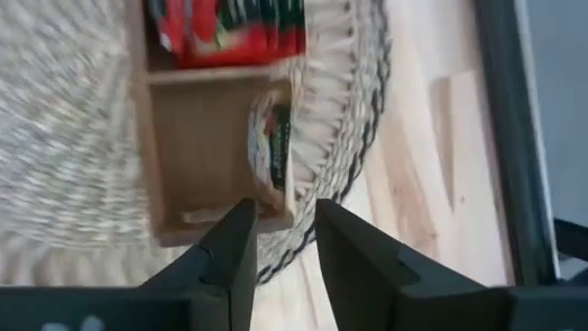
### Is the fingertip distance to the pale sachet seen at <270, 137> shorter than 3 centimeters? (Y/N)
N

